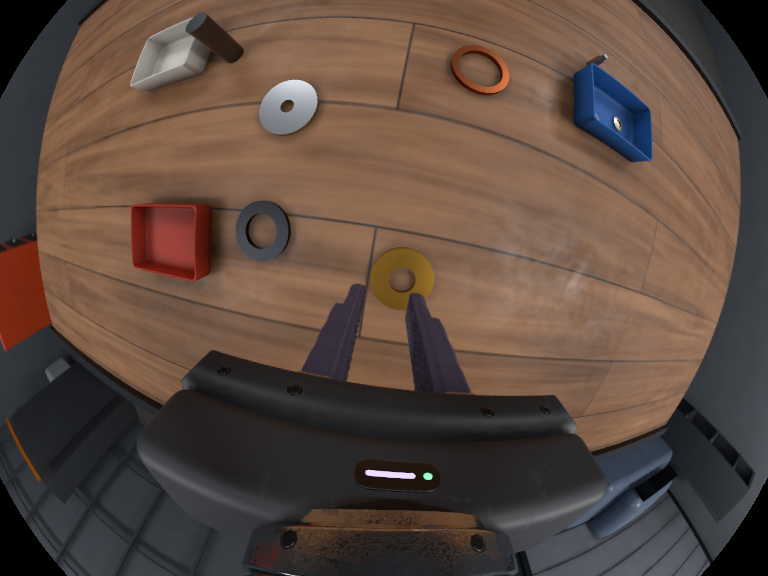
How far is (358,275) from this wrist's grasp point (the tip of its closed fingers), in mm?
80

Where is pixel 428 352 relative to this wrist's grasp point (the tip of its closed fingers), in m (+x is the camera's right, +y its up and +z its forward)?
(0.020, -0.020, -0.087)

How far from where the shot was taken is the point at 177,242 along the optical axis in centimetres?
26.3

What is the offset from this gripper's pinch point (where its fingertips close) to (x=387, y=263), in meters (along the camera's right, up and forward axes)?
(0.002, 0.037, 0.058)

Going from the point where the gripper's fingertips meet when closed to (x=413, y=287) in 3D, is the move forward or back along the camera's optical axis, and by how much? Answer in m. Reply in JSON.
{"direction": "forward", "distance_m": 0.065}

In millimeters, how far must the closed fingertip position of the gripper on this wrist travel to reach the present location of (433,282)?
83

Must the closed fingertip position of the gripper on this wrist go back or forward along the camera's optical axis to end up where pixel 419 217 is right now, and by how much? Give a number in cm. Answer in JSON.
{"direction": "forward", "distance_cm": 5.1}

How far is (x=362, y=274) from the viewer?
278 millimetres

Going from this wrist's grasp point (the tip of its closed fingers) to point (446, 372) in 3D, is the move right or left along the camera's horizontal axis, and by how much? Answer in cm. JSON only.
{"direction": "right", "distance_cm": 2.6}

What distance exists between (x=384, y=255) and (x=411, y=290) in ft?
0.156

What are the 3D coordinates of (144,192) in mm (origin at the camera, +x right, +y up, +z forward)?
(-350, 140, 243)

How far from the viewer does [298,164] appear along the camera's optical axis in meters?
0.242

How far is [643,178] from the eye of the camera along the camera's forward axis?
0.225 m

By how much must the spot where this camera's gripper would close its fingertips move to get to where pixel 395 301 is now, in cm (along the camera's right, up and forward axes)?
(1.1, -0.3, 7.0)

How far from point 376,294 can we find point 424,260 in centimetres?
6.2

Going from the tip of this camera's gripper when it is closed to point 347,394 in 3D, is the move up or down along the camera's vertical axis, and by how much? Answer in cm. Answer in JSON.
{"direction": "down", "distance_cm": 1.9}

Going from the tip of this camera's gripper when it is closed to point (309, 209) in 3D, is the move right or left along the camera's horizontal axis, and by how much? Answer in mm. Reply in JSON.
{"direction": "left", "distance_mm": 80}

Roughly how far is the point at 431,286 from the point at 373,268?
6.5 cm

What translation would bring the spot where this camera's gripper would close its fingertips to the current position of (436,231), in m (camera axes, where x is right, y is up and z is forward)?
(0.054, 0.071, 0.055)

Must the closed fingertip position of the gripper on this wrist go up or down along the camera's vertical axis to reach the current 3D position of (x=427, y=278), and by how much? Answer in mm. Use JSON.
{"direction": "up", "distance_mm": 22}
